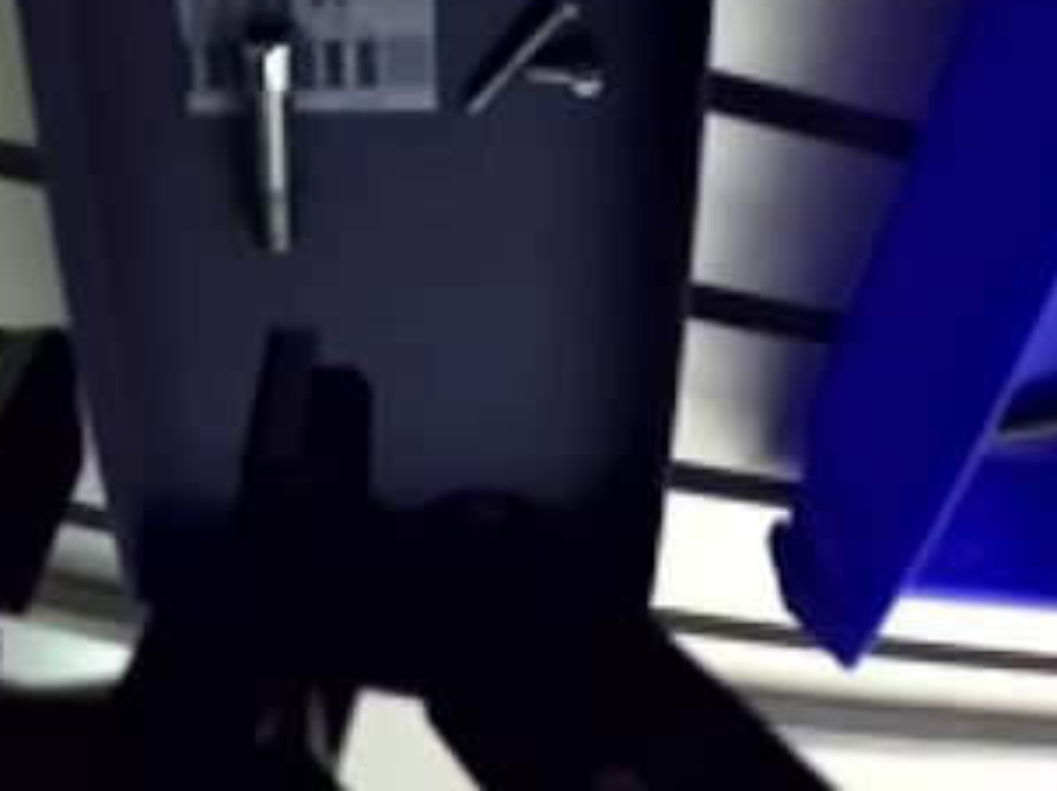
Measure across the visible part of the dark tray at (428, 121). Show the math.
Physical size ≈ 12.6 cm
Endpoints: (41, 113), (699, 128)
Apparent size = √((699 - 41)² + (128 - 113)²) = 658 px
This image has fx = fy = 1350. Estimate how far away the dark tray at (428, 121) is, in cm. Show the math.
Depth = focal length · physical size / apparent size = 1350 · 12.6 / 658 = 25.9 cm
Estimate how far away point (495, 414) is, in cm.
30.8
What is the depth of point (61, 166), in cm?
25.5
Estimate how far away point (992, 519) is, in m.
0.31
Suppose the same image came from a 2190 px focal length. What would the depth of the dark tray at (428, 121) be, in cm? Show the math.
Depth = focal length · physical size / apparent size = 2190 · 12.6 / 658 = 41.9 cm
